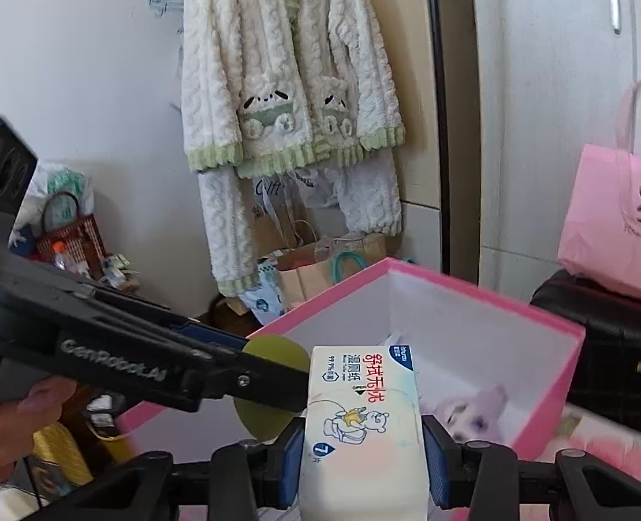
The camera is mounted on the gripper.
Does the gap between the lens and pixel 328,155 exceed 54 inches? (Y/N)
N

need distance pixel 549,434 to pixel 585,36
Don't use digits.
Thirty-one inches

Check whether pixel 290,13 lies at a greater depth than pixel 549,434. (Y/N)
Y

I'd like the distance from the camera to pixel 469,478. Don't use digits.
Three inches

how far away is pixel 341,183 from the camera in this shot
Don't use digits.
Forty-nine inches

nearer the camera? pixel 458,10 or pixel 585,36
Pixel 585,36

